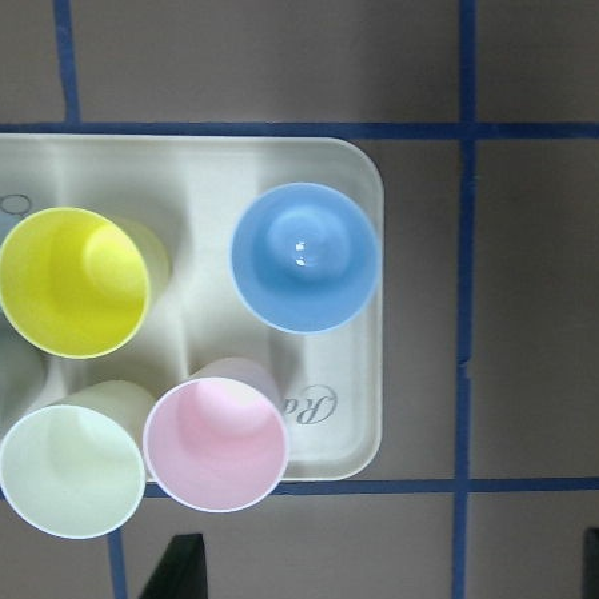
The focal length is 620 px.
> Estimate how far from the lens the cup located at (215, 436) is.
356 millimetres
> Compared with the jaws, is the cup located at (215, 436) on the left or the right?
Left
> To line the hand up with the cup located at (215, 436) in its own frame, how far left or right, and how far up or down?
Left by 86 millimetres, down by 29 millimetres
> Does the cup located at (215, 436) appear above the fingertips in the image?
Yes
